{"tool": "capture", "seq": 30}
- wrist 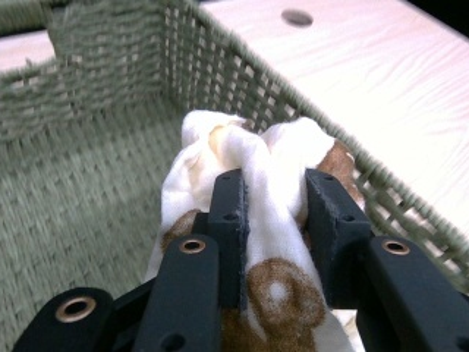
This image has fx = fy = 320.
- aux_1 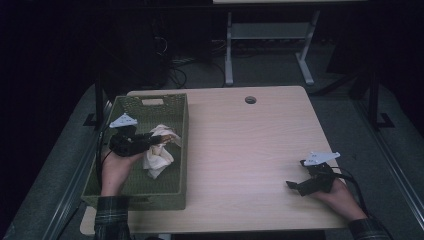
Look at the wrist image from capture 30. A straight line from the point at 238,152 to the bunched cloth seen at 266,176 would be 0.024 m long.
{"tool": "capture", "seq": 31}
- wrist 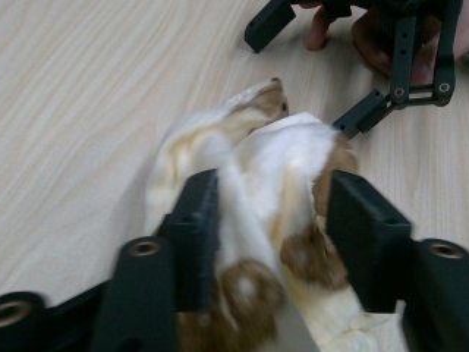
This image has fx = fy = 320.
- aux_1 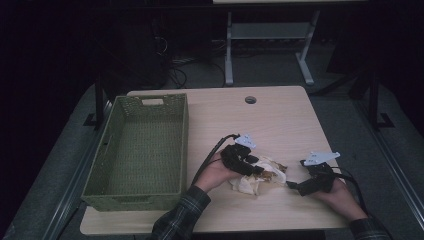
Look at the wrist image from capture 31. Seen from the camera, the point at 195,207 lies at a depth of 0.082 m.
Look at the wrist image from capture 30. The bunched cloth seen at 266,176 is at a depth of 0.098 m.
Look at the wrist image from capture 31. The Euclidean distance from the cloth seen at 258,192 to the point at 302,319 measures 0.042 m.
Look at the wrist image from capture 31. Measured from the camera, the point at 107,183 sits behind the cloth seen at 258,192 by 0.064 m.
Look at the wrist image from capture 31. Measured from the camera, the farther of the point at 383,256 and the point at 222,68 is the point at 222,68.
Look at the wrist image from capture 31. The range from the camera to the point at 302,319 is 0.091 m.
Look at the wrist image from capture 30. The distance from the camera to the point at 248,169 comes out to 0.106 m.
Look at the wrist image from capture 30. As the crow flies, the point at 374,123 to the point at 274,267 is 0.327 m.
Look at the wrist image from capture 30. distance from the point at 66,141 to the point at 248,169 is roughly 0.239 m
